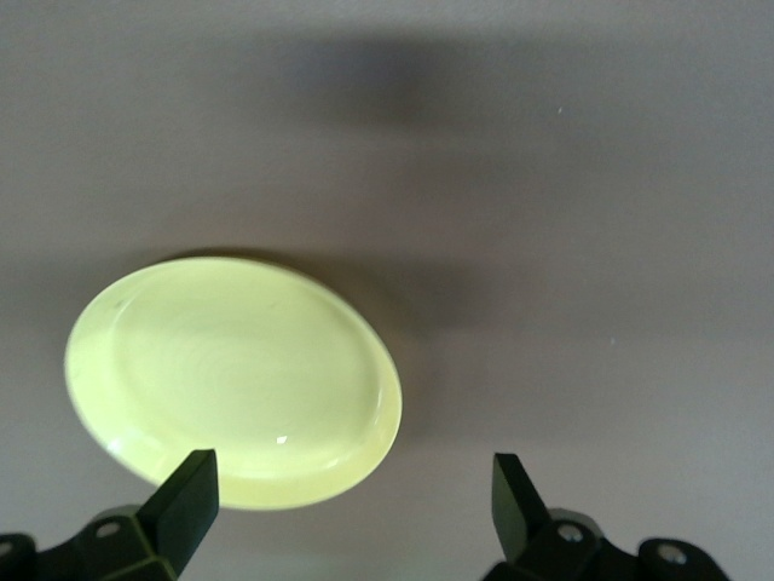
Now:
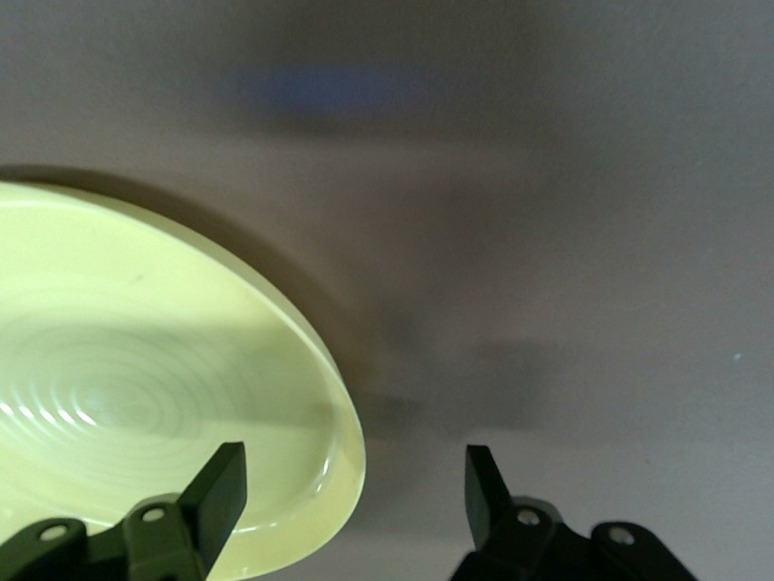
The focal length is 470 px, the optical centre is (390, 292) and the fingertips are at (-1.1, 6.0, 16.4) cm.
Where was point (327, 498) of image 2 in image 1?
[368, 447]
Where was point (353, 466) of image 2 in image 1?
[389, 427]
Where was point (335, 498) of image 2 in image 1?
[374, 448]
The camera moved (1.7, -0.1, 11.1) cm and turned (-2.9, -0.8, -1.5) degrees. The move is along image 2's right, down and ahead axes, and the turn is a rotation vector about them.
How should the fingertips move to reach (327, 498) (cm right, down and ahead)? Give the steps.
Same point in image 1: (368, 447)
Lens distortion: small
Corrected for the turn = (368, 447) rotated by (2.9, 0.8, 1.5) degrees = (371, 420)
Shift in y = 420 - 498 = -78 px
Pixels from centre = 420 - 292 = 128 px
Depth = (focal length · move down - pixels from centre · move ahead) / shift = (470 · (-0.1) - 128 · 11.1) / (-78) = (-47 - 1420.8) / (-78) = -1467.8 / (-78) = 18.8 cm
Right of the camera = (x - centre x) · depth / focal length = (327 - 390) · 18.8 / 470 = -2.5 cm
Down from the camera = (y - centre y) · depth / focal length = (498 - 292) · 18.8 / 470 = 8.2 cm
From the fingertips = (right, down, depth) - fingertips = (-2.5, 8.2, 18.8) - (-1.1, 6.0, 16.4) = (-1.4, 2.2, 2.4) cm
Is that point where the fingertips would close? no
